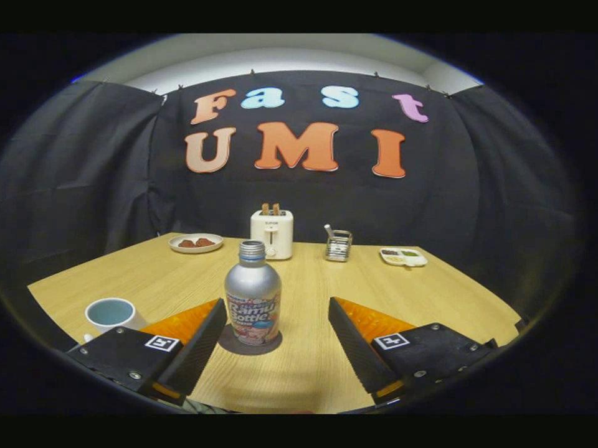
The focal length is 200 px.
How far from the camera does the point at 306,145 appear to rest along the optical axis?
811 mm

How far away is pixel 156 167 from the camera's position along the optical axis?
865 millimetres

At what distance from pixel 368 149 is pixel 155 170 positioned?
3.601ft

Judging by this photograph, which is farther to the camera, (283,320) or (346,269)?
(346,269)

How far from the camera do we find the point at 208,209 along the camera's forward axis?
910 mm

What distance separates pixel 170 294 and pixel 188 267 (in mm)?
179

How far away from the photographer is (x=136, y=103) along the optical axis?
620 mm

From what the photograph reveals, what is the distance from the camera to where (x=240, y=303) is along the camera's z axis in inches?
7.89

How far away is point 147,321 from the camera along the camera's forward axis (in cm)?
22.9

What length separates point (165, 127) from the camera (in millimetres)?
830

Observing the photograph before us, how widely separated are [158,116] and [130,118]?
227 millimetres

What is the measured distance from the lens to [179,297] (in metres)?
0.339

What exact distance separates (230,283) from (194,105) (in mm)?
1153

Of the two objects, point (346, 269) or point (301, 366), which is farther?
point (346, 269)

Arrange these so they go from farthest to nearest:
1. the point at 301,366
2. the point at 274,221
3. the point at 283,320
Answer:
the point at 274,221, the point at 283,320, the point at 301,366

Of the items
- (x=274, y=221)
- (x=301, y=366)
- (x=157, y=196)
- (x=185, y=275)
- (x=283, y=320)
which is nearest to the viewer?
(x=301, y=366)

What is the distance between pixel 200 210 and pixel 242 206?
0.748 feet

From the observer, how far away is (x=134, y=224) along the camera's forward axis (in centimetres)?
81.0

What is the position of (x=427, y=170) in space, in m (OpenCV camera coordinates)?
(0.615, -0.285, 0.769)

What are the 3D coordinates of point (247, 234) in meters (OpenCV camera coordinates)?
(-0.239, 0.058, 0.915)

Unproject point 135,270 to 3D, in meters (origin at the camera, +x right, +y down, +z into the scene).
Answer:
(-0.459, 0.153, 0.414)

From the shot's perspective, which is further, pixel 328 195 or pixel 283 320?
pixel 328 195

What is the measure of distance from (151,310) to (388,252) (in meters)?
0.763
